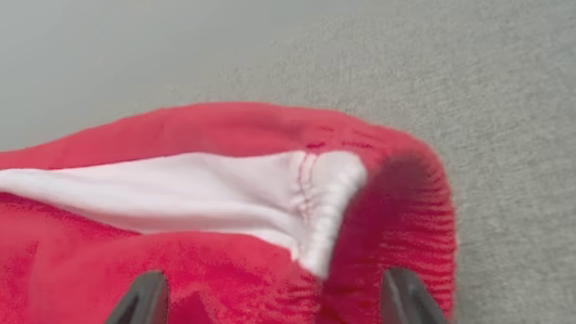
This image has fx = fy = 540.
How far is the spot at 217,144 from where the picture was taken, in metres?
0.130 m.

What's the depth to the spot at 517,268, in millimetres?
113 mm.

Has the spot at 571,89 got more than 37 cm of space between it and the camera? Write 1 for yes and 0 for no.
0

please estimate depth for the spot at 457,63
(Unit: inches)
7.3 in.

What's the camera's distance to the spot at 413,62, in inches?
7.8 in.

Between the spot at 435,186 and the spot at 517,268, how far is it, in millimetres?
26 mm.

